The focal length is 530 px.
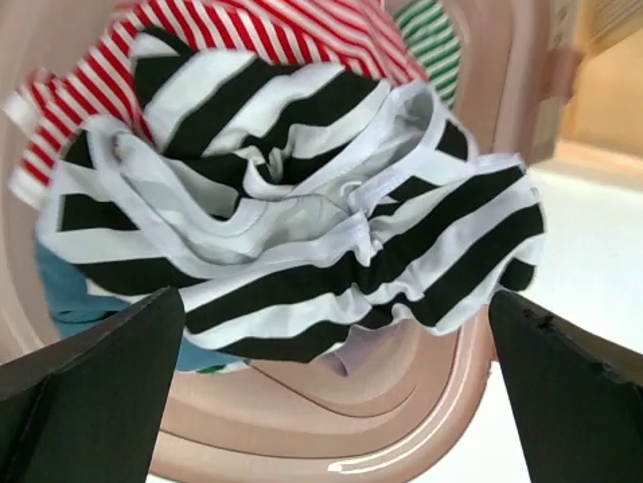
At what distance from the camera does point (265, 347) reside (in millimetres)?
305

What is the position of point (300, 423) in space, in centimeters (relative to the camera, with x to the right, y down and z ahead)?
(-1.4, 13.0, 37.8)

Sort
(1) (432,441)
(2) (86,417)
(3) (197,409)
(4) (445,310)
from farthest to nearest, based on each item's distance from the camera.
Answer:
(3) (197,409), (1) (432,441), (4) (445,310), (2) (86,417)

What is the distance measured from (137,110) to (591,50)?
1.138ft

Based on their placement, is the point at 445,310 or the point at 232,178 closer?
the point at 232,178

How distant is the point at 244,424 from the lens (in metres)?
0.370

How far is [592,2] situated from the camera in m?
0.401

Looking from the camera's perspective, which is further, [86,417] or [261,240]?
[261,240]

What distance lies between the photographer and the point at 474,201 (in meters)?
0.322

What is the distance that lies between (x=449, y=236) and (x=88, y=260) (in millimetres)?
208

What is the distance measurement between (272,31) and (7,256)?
206 millimetres

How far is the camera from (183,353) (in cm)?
34.6

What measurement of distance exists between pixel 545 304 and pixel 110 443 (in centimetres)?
42.0

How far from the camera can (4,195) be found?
31.8 cm

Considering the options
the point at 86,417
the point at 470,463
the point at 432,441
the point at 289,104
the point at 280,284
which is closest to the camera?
the point at 86,417

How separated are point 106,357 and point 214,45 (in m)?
0.216

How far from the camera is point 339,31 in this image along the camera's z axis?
293 mm

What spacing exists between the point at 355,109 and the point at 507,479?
355mm

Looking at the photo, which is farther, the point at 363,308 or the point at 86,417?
the point at 363,308

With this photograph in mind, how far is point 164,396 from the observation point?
0.133 m

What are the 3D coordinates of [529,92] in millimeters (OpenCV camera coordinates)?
(142, -102, 348)

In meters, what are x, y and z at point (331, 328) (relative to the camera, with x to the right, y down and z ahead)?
(0.006, 0.049, 0.296)

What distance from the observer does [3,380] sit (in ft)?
0.279
